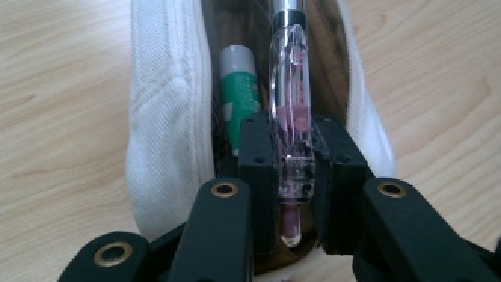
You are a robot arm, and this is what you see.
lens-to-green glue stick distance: 0.210 m
